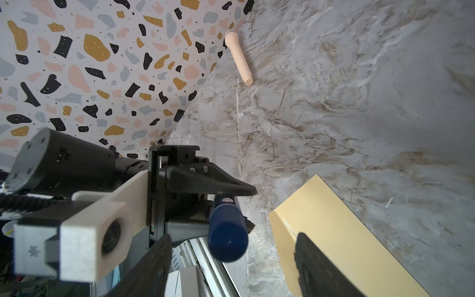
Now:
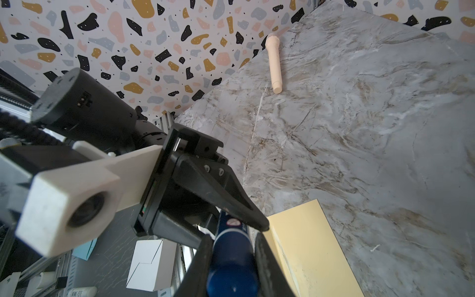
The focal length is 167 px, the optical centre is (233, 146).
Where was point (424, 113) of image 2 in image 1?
[394, 50]
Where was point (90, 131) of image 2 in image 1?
moved
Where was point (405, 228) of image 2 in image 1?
[412, 171]
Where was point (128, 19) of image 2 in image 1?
[86, 68]
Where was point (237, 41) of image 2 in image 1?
[199, 51]
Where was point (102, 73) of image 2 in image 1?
[79, 128]
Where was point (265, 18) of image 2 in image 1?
[218, 19]
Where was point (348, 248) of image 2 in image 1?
[362, 212]
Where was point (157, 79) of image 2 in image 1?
[134, 113]
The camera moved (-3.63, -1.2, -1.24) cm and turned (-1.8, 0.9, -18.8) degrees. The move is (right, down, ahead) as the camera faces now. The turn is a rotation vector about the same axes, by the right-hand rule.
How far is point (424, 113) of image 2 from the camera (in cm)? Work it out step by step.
In image 1: (394, 50)
Lens distortion: small, but non-square pixels can throw off triangulation
Depth: about 32.6 cm
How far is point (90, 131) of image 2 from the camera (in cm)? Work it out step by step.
In image 1: it moved, so can't triangulate
Depth: about 15.3 cm
